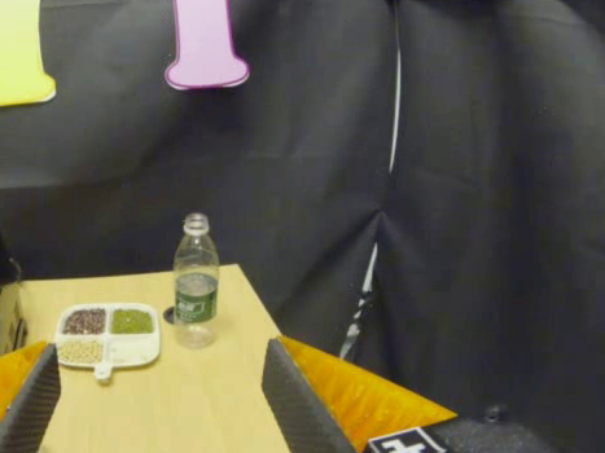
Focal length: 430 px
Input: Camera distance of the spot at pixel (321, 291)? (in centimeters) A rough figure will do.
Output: I'd say 102 cm.
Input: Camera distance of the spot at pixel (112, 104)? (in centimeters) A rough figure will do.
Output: I'd say 63 cm.
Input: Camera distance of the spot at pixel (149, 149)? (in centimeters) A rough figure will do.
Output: I'd say 69 cm.
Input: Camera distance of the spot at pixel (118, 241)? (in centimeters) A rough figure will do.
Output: I'd say 73 cm.
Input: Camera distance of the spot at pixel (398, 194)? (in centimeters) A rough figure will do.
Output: I'd say 93 cm.
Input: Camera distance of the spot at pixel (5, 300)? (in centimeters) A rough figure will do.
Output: I'd say 44 cm.
